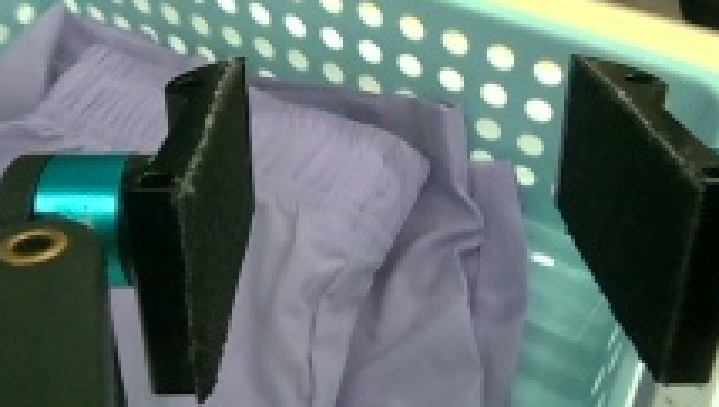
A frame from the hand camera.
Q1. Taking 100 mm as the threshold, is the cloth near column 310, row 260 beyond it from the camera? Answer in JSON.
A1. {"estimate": true}

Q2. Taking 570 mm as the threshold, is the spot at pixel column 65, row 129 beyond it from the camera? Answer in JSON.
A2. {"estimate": false}

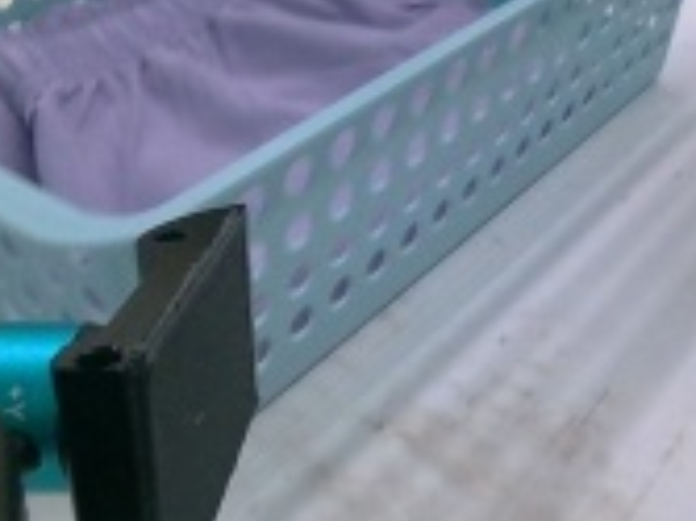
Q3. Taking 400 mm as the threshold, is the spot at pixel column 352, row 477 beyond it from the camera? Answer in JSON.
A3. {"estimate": false}

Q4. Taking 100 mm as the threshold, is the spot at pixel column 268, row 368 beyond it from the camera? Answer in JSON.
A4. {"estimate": true}

